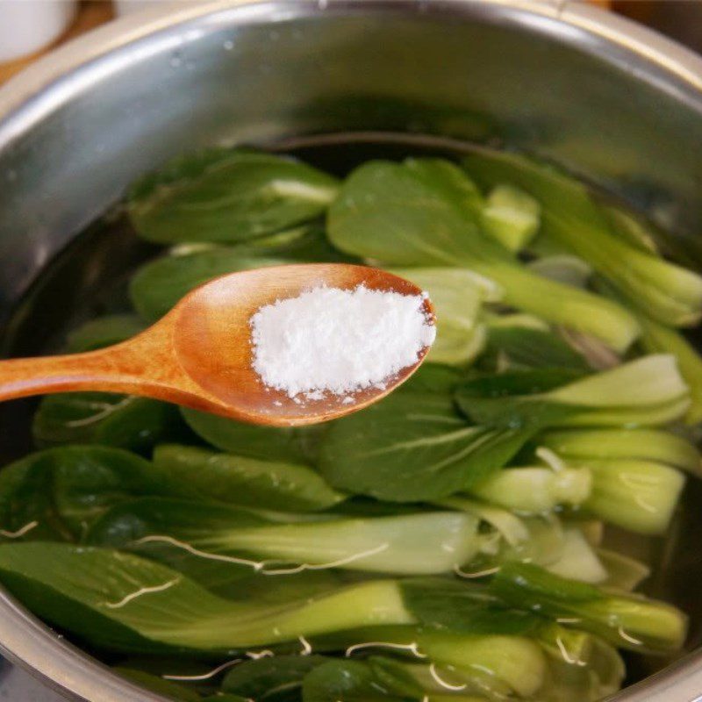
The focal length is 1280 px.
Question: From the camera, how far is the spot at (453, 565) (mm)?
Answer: 382 millimeters

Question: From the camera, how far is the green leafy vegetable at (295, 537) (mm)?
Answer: 383 millimeters

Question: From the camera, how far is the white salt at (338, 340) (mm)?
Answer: 347 millimeters

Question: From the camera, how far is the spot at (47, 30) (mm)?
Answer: 491 millimeters

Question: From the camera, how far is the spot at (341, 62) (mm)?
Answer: 473 millimeters

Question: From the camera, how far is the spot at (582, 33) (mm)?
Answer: 438 millimeters

